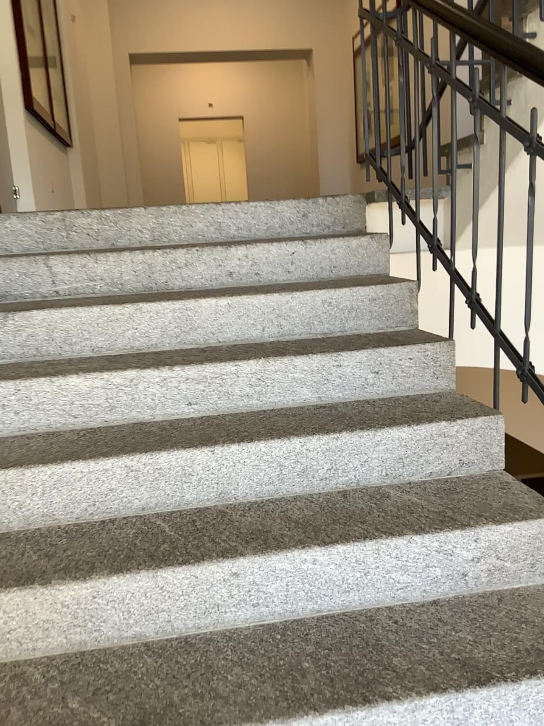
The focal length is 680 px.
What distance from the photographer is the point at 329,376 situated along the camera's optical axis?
200 centimetres

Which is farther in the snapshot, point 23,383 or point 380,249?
point 380,249

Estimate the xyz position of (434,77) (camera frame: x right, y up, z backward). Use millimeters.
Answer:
(505, 886, -2112)

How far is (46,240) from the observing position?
8.60 ft

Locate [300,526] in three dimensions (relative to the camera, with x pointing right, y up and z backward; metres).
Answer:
(0.07, -0.37, -1.54)

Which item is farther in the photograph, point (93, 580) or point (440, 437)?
point (440, 437)

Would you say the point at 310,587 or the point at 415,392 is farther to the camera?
the point at 415,392

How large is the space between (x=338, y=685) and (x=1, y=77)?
328cm

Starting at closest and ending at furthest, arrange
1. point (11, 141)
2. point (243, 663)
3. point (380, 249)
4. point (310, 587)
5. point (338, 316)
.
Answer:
1. point (243, 663)
2. point (310, 587)
3. point (338, 316)
4. point (380, 249)
5. point (11, 141)

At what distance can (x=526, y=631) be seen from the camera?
1330 millimetres

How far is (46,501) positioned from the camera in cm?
162

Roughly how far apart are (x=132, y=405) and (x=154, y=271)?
2.28 feet

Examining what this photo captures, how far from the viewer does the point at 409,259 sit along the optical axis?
8.65 ft

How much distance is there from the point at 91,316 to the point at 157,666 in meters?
1.20

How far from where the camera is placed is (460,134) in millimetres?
2501

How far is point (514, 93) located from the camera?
6.79 ft

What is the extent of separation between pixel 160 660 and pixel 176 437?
572 millimetres

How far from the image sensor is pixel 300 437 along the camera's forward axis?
170 cm

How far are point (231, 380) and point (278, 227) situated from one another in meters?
0.95

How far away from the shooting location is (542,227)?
2.30 metres

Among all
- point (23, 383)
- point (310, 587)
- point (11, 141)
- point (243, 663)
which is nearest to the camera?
point (243, 663)

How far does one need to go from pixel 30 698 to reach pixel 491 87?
1978 millimetres

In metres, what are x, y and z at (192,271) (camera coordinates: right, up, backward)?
(-0.29, 0.33, -2.44)
